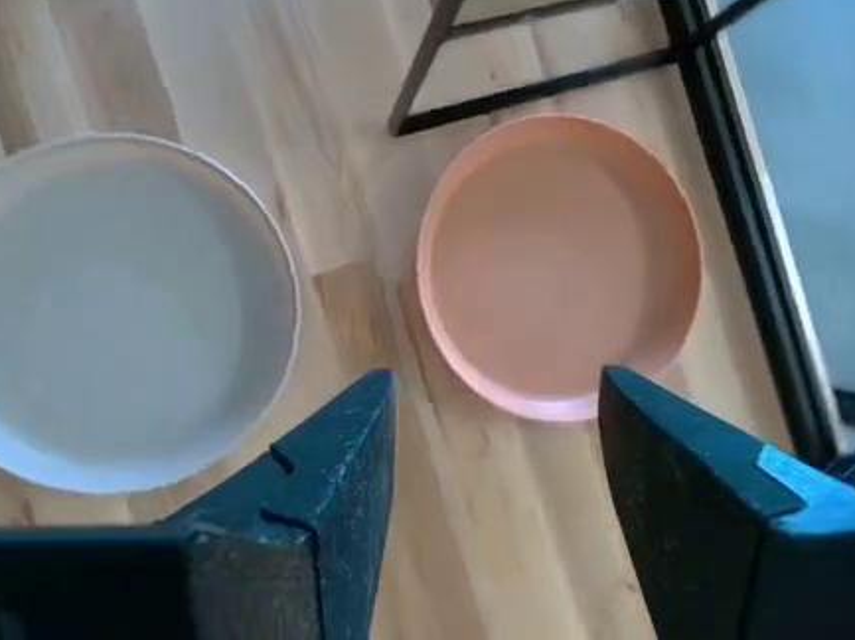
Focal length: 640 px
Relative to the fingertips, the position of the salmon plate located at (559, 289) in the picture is higher.
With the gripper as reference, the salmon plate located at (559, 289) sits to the right.
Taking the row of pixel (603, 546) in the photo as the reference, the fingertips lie above it.
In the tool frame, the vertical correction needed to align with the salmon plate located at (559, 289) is 91 mm down.
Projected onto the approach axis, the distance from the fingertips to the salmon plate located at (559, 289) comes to 287 mm.
